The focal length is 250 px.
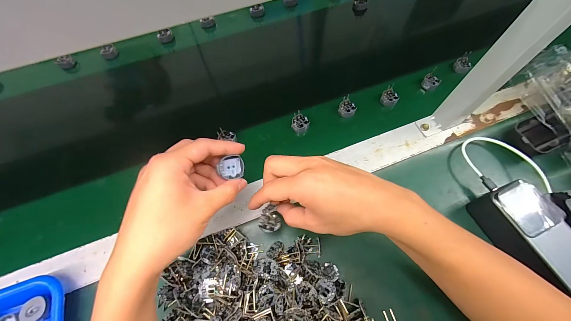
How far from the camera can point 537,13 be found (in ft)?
0.740

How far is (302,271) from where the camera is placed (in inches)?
11.45

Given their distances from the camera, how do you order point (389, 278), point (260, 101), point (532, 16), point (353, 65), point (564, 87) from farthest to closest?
point (260, 101) → point (353, 65) → point (564, 87) → point (389, 278) → point (532, 16)

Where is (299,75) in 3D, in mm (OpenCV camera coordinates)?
(56, -344, 1021)

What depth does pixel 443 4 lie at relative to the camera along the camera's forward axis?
2.513ft

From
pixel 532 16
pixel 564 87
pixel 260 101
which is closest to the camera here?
pixel 532 16

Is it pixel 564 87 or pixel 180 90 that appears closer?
pixel 564 87

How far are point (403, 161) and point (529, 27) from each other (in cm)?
18.8

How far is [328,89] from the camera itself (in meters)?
1.016

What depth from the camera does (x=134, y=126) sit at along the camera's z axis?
3.219ft

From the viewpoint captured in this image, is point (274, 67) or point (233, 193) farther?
point (274, 67)

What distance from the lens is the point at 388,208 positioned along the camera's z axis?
0.710 feet

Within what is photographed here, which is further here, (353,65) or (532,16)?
(353,65)

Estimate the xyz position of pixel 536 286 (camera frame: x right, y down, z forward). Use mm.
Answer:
(216, 108, 218)

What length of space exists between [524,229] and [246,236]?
31.8 centimetres

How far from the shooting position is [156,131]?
40.90 inches

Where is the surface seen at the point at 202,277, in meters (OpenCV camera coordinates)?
(-0.093, 0.131, 0.284)

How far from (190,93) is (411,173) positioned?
0.943 meters

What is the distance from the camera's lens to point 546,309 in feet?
0.691

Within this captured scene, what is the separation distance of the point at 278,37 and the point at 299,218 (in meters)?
0.861

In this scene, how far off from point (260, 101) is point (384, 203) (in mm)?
955

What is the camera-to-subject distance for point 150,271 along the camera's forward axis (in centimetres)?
18.6

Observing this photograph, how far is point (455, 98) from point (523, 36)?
0.340 ft
